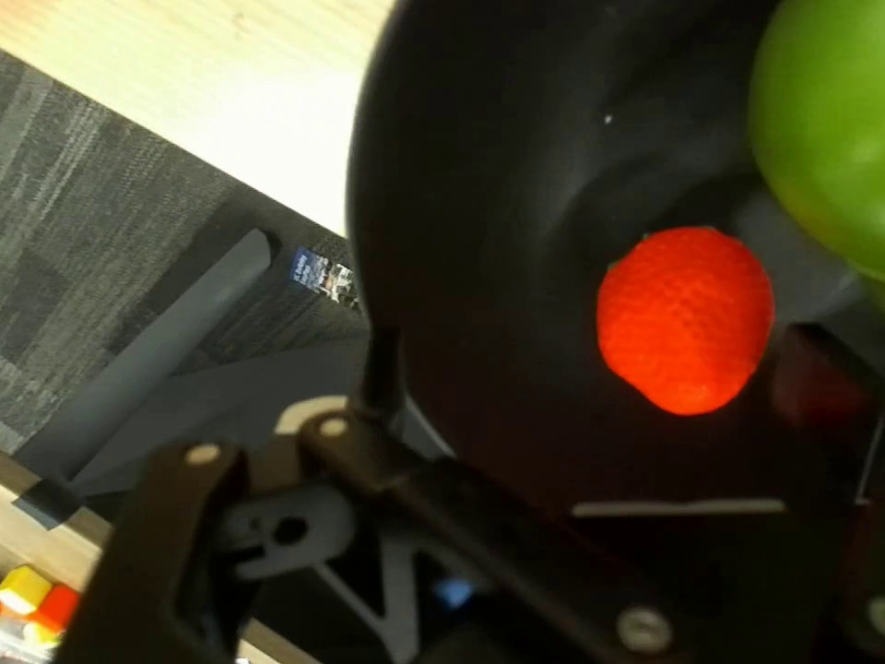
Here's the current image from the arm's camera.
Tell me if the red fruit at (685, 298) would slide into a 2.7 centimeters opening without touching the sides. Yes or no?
no
